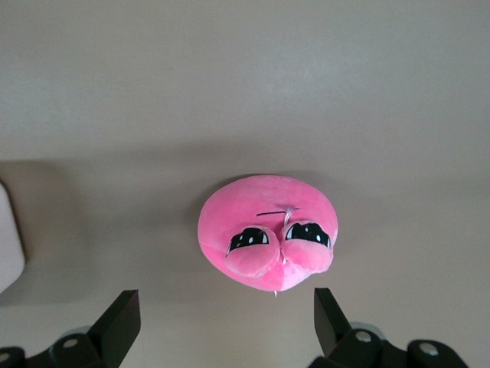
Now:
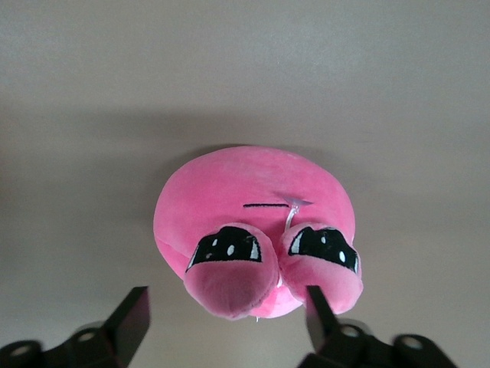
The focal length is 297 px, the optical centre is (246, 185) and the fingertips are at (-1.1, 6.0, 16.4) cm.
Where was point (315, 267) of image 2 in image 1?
[301, 245]
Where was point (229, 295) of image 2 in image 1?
[252, 263]
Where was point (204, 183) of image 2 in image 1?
[231, 203]
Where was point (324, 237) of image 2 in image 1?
[307, 227]
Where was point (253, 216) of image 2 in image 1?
[263, 221]
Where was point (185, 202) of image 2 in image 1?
[219, 217]
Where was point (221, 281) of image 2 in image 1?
[247, 256]
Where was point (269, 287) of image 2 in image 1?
[274, 257]
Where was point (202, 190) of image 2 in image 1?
[231, 207]
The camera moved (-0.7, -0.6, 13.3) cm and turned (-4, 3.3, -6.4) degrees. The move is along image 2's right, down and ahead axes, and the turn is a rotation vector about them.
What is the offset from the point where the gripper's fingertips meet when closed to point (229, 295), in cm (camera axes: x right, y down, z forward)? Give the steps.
Same point in image 1: (252, 263)
Lens distortion: small
Without the rotation = (252, 263) rotated by (4, -3.3, 6.4) degrees = (227, 241)
Parallax in y = 241 − 295 = -54 px
Pixels from centre = 241 − 185 = 56 px
Depth = (focal length × move down − pixels from centre × move ahead) / parallax = (297 × (-0.6) − 56 × 13.3) / (-54) = (-178.2 − 744.8) / (-54) = -923 / (-54) = 17.1 cm
Right of the camera = (x − centre x) × depth / focal length = (229 − 246) × 17.1 / 297 = -1.0 cm
Down from the camera = (y − centre y) × depth / focal length = (295 − 185) × 17.1 / 297 = 6.3 cm
Offset = (right, down, depth) − fingertips = (-1.0, 6.3, 17.1) − (-1.1, 6.0, 16.4) = (0.1, 0.3, 0.7) cm
Between the fingers? maybe
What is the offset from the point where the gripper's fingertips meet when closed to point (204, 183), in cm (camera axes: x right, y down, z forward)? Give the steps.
Same point in image 1: (231, 203)
Lens distortion: small
Without the rotation = (231, 203) rotated by (4, -3.3, 6.4) degrees = (213, 180)
Parallax in x = 213 − 204 = 9 px, too small to triangulate
Estimated depth ≈ 23.7 cm
Right of the camera = (x − centre x) × depth / focal length = (204 − 246) × 23.7 / 297 = -3.4 cm
Down from the camera = (y − centre y) × depth / focal length = (183 − 185) × 23.7 / 297 = -0.2 cm
Offset = (right, down, depth) − fingertips = (-3.4, -0.2, 23.7) − (-1.1, 6.0, 16.4) = (-2.3, -6.2, 7.3) cm
Between the fingers? no
